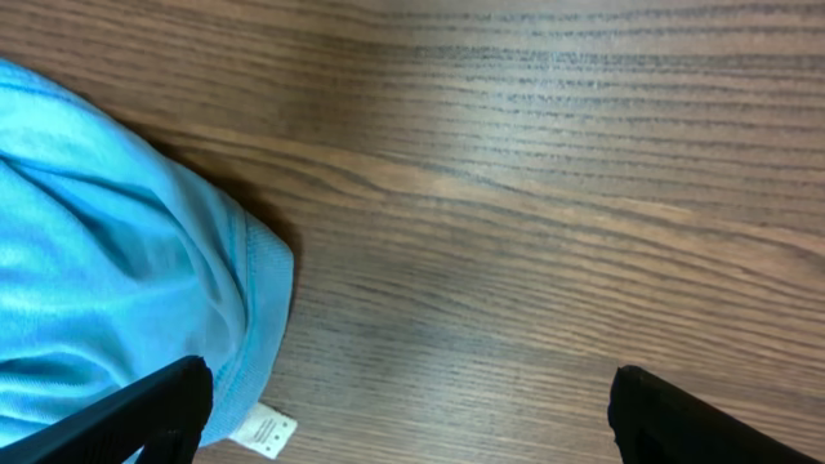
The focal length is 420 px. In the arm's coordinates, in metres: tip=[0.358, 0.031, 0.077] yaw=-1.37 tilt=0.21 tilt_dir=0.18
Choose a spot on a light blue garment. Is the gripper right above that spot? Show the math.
Light blue garment: at (147, 271)
Spot straight below the gripper: (410, 262)
Offset right in the picture: about -0.105 m
Offset up in the picture: about -0.001 m
Picture right, in the arm's axes = (cos(yaw), sin(yaw)) = (cos(-1.37), sin(-1.37)) = (0.199, -0.980)
Picture up, in the arm's axes = (-sin(yaw), cos(yaw)) = (0.980, 0.199)
Move = offset right * picture right + offset up * picture up = -0.105 * (0.199, -0.980) + (-0.001) * (0.980, 0.199) = (-0.022, 0.103) m
Target = tip + move = (0.358, 0.031) + (-0.022, 0.103) = (0.336, 0.134) m
Length of the move = sqrt((-0.022)^2 + 0.103^2) = 0.105 m
Lined up (within 0.02 m)? 0.105 >= 0.02, so no
